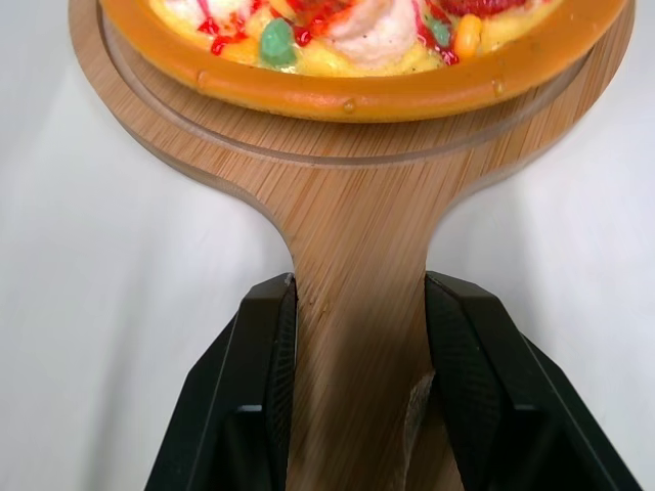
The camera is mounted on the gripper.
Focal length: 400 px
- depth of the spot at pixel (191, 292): 112 millimeters.
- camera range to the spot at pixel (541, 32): 100 millimeters.
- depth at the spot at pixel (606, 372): 98 millimeters.
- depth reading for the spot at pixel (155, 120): 116 millimeters.
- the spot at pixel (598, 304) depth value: 106 millimeters.
